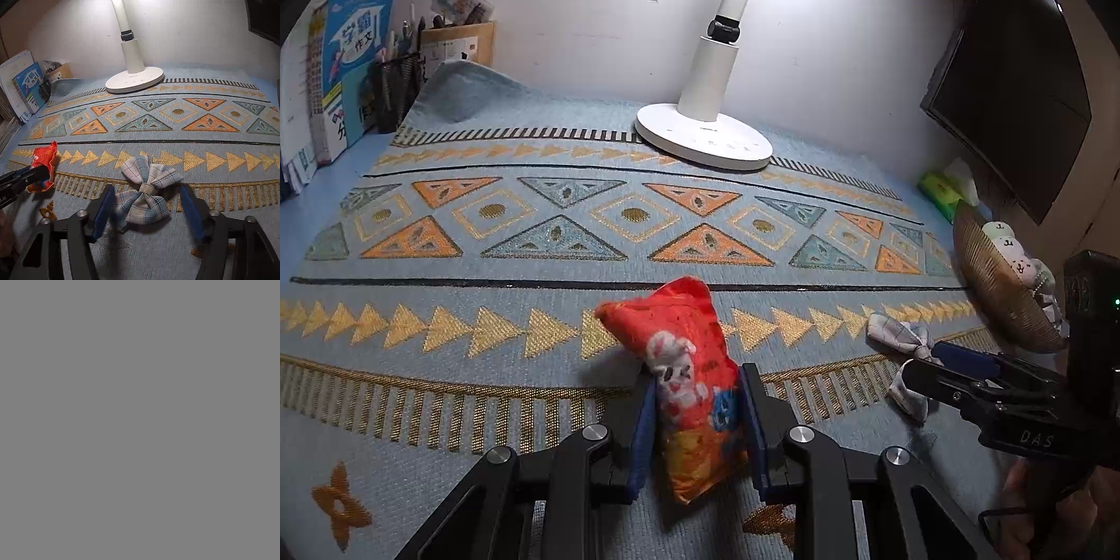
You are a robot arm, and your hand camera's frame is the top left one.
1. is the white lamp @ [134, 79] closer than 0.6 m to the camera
yes
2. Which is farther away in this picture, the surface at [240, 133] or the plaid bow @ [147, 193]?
surface at [240, 133]
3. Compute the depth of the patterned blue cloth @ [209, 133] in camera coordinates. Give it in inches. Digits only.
6.1
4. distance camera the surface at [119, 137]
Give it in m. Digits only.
0.186
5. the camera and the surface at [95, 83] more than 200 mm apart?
yes
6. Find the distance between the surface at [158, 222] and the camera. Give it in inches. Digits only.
3.9
